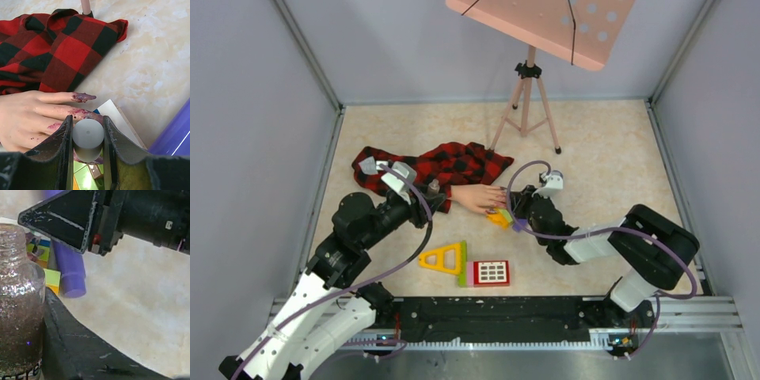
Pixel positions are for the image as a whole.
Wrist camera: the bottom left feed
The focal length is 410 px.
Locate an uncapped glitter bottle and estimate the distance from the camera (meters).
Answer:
(1, 300), 0.101 meters

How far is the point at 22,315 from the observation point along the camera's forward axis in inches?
4.15

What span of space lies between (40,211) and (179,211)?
129mm

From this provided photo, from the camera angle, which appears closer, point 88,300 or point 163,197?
point 163,197

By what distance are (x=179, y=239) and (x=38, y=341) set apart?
27.2cm

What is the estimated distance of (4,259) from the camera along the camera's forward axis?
0.331 ft

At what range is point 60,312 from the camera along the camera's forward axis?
11.6cm

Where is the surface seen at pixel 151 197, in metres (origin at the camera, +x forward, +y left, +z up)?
(0.356, -0.047, 0.074)

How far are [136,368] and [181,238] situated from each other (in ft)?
0.966

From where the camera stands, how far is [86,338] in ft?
0.324

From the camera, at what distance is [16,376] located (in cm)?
11.2

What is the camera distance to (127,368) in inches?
3.22

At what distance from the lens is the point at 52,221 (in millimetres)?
396

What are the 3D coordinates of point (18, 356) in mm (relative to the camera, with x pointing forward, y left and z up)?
(109, 21, -19)

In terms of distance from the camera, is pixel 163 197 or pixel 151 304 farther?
pixel 151 304

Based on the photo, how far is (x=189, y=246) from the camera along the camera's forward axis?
0.364 meters
